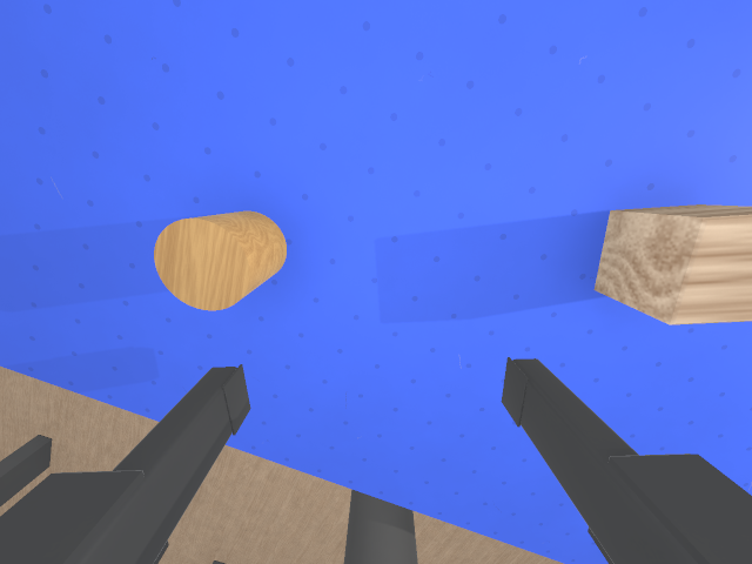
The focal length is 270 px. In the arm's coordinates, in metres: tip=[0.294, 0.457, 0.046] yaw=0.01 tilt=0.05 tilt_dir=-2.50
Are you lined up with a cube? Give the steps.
Cube: at (680, 262)
Going straight down, the gripper lands at: (378, 311)
Error right in the image: about 0.137 m
Error up in the image: about 0.044 m
Image right, in the arm's axes = (cos(yaw), sin(yaw)) = (cos(0.01), sin(0.01)) = (1.000, 0.010)
Image up, in the arm's axes = (-sin(yaw), cos(yaw)) = (-0.010, 1.000)
Move = error right * image right + error up * image up = 0.137 * (1.000, 0.010) + 0.044 * (-0.010, 1.000) = (0.137, 0.045) m
Goal = tip + move = (0.294, 0.457) + (0.137, 0.045) = (0.431, 0.502) m
Length of the move = sqrt(0.137^2 + 0.045^2) = 0.144 m
Lined up (within 0.02 m)? 0.144 >= 0.02, so no
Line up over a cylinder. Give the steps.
Cylinder: at (219, 257)
Going straight down, the gripper lands at: (378, 311)
Error right in the image: about -0.071 m
Error up in the image: about 0.050 m
Image right, in the arm's axes = (cos(yaw), sin(yaw)) = (cos(0.01), sin(0.01)) = (1.000, 0.010)
Image up, in the arm's axes = (-sin(yaw), cos(yaw)) = (-0.010, 1.000)
Move = error right * image right + error up * image up = -0.071 * (1.000, 0.010) + 0.050 * (-0.010, 1.000) = (-0.071, 0.049) m
Goal = tip + move = (0.294, 0.457) + (-0.071, 0.049) = (0.223, 0.506) m
Length of the move = sqrt((-0.071)^2 + 0.049^2) = 0.086 m
Lined up before the move (within 0.02 m)? 0.086 >= 0.02, so no
